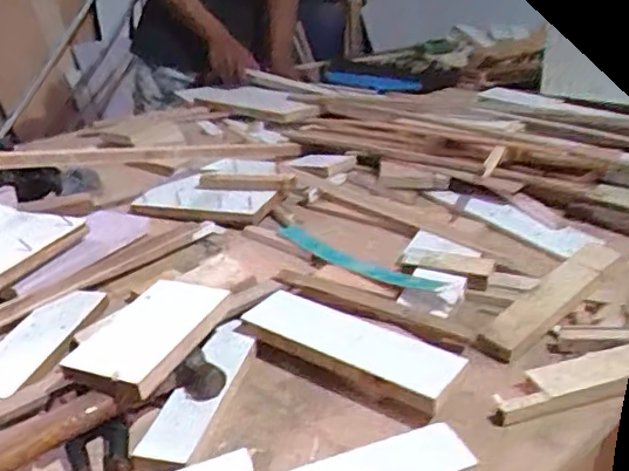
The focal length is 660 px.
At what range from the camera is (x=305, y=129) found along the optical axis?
120.1 centimetres

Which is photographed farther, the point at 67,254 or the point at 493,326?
the point at 67,254

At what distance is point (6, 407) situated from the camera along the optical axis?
1.820 ft

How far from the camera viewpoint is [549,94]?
4.095 ft

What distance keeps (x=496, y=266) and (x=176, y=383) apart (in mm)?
373

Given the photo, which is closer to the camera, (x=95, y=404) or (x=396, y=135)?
(x=95, y=404)

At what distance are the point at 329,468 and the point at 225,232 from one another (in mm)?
446

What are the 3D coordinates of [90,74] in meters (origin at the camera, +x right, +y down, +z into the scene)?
(-0.899, -0.647, 2.637)

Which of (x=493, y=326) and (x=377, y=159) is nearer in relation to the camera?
(x=493, y=326)

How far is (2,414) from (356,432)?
0.977ft

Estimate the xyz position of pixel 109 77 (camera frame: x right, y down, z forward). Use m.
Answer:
(-0.791, -0.608, 2.536)

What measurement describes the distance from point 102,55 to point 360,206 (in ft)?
6.450

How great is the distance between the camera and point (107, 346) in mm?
596

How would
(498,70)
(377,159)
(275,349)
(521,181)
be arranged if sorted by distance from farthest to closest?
(498,70), (377,159), (521,181), (275,349)

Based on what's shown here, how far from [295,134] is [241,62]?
354 millimetres

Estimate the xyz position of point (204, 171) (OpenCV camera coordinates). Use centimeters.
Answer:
(-16.8, -9.7, 100.2)

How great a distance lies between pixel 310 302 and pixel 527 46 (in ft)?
3.363

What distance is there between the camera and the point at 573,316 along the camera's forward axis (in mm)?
659

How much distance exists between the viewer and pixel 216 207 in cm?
90.1

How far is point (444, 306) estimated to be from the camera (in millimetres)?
660

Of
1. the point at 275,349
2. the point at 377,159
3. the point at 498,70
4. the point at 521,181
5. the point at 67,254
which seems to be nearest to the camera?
the point at 275,349

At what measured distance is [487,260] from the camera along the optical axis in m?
0.736

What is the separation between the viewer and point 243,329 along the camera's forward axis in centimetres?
63.8
